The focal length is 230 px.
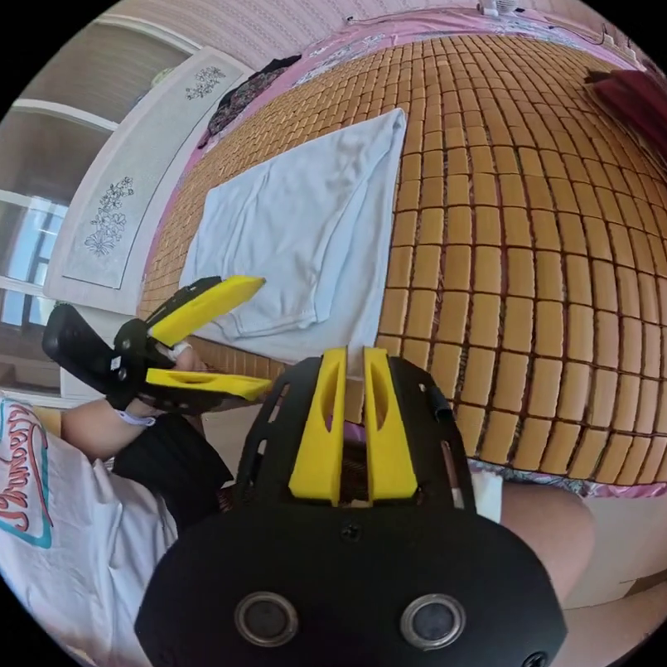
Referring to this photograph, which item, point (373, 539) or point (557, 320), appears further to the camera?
point (557, 320)

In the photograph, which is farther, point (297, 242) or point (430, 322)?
point (297, 242)

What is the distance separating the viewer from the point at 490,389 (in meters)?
0.135

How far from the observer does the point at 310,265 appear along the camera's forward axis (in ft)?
0.827

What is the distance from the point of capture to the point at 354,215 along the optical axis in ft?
0.756

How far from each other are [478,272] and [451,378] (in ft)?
0.275

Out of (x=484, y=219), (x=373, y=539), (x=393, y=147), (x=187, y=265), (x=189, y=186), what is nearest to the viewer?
(x=373, y=539)

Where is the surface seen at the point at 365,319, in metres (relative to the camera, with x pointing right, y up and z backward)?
(0.027, 0.012, -0.198)

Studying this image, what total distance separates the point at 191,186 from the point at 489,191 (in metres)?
1.055

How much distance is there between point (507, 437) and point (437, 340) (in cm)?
8.9

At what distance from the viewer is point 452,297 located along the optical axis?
162 millimetres

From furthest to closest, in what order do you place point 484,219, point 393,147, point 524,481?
point 393,147 → point 484,219 → point 524,481

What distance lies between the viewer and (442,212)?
0.178m

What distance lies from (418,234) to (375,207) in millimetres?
58

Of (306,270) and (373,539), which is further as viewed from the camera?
(306,270)

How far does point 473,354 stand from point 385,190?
0.181 meters

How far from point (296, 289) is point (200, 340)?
23.1 cm

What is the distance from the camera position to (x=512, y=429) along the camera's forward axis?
0.121 metres

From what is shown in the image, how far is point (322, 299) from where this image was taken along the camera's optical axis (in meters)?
0.232

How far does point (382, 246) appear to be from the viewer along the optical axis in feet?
0.667

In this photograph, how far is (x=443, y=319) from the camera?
0.538 ft

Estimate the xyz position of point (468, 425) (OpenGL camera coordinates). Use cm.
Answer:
(9.5, -6.4, -13.9)

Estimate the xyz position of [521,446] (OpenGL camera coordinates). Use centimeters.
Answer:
(12.8, -7.5, -11.4)
